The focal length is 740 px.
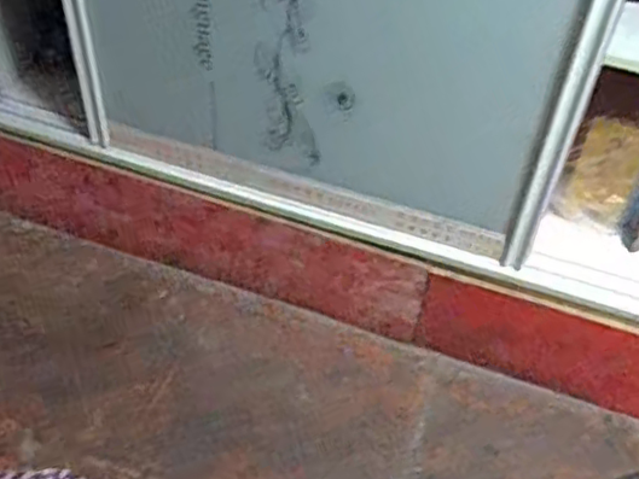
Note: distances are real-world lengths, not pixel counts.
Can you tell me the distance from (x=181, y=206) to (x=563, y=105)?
0.721 m

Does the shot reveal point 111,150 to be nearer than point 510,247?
No

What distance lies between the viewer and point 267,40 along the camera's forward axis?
113.6cm

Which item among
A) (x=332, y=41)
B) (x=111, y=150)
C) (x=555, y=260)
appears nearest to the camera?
(x=332, y=41)

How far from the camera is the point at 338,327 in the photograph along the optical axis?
139.7 cm

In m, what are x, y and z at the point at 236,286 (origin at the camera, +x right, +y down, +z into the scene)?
(-0.162, 0.092, 1.444)

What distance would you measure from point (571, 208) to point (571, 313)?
0.193 metres

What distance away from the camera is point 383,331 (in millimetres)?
1385

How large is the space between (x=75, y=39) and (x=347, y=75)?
681 millimetres

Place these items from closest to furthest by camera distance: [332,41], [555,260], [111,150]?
[332,41], [555,260], [111,150]

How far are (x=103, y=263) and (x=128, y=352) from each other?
224 millimetres

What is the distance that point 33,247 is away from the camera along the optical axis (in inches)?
61.17

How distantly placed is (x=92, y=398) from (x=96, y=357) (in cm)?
8.5

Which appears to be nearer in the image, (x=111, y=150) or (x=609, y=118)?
(x=609, y=118)

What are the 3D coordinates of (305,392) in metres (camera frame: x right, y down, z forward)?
(-0.025, 0.268, 1.292)

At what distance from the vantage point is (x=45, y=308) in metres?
1.464

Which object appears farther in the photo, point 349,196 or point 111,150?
point 111,150

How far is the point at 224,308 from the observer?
1.429 m

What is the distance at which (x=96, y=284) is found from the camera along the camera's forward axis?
1.482m

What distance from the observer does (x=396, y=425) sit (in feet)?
4.113

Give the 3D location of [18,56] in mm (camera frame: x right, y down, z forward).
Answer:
(-711, -434, 1765)

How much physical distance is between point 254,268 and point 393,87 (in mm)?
440

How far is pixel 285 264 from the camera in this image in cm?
136.7
